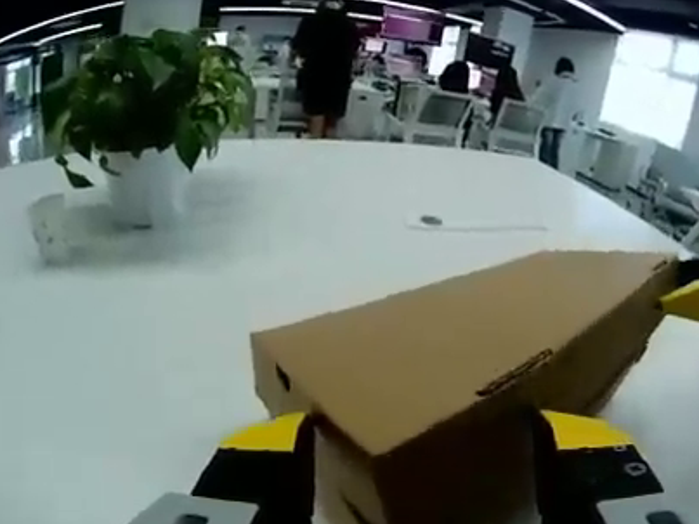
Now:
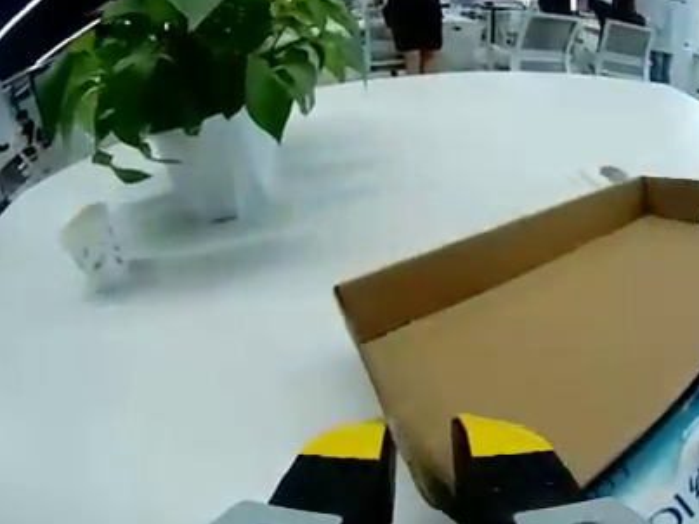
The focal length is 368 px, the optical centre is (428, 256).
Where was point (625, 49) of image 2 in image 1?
[519, 127]
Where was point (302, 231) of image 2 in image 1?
[196, 240]
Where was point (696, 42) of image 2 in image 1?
[592, 122]
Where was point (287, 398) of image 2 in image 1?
[171, 328]
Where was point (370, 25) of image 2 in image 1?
[284, 85]
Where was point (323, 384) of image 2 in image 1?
[195, 322]
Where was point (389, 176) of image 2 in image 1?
[262, 211]
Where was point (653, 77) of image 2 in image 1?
[542, 154]
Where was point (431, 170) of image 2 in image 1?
[292, 211]
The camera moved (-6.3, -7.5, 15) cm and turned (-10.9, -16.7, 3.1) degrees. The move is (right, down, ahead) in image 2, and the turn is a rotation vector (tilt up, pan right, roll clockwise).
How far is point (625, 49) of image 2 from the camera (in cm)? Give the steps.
Match in image 1: (519, 127)
Lens distortion: too large to triangulate
Depth by eye ≈ 227.8 cm
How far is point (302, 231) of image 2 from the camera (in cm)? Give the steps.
Match in image 1: (196, 240)
Lens distortion: too large to triangulate
Depth by eye ≈ 35.6 cm
